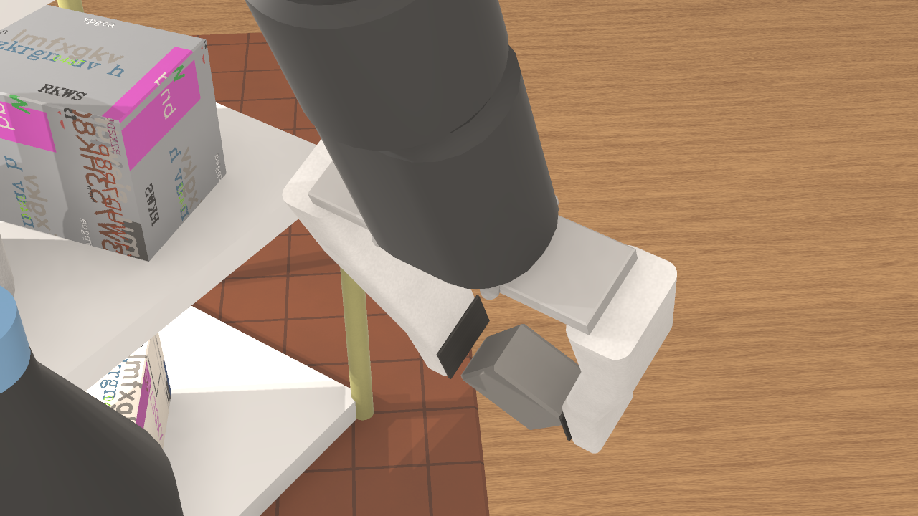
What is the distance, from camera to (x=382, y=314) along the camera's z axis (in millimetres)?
786

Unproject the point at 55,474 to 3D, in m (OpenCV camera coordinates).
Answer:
(-0.107, 0.058, 0.348)

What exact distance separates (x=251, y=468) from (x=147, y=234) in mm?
178

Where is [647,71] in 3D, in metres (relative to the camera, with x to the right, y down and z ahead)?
(0.386, -0.382, 2.672)

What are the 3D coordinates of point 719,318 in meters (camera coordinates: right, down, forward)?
(0.422, 0.098, 2.115)

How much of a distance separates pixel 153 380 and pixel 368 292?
1.011 ft

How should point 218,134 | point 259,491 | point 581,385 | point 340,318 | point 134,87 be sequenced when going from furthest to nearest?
point 340,318 > point 259,491 > point 218,134 > point 134,87 > point 581,385

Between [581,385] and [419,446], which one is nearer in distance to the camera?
[581,385]

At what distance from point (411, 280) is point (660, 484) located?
1.528m

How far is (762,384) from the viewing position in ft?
6.572

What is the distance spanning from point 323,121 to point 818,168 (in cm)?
226.6

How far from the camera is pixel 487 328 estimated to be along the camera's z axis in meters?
2.100

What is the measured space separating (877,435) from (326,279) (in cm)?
133.8

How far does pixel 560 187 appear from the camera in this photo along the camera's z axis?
7.806 feet

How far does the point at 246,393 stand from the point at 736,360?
1436 mm

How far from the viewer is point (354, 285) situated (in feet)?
2.153

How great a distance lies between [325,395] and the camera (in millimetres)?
716

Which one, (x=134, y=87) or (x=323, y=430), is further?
(x=323, y=430)

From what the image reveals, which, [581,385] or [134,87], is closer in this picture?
[581,385]

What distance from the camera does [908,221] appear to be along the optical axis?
7.550 ft

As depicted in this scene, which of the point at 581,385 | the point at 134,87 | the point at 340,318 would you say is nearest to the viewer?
the point at 581,385

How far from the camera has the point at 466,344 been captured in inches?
16.67

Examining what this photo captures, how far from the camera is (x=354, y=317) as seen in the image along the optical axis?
2.199 feet
